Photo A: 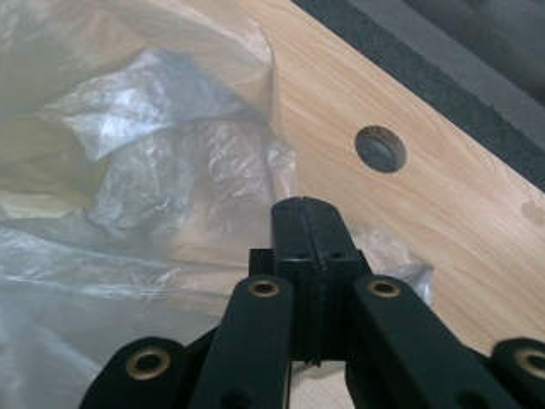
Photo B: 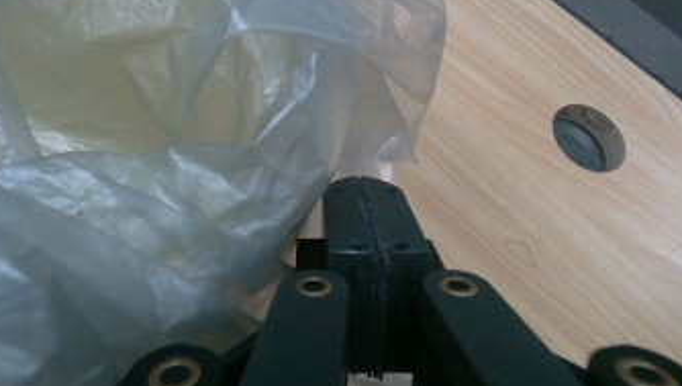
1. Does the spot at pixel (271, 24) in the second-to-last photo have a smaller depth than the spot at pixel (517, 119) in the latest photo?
no
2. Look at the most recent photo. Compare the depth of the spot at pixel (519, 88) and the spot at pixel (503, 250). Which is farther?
the spot at pixel (519, 88)
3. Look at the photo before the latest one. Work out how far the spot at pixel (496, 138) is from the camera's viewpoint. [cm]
124.4 centimetres
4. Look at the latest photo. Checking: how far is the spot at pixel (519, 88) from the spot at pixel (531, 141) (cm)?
3.9 centimetres
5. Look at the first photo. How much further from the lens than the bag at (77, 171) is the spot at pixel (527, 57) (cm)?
122.9 centimetres
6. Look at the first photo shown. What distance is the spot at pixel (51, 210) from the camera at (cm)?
23.2 centimetres
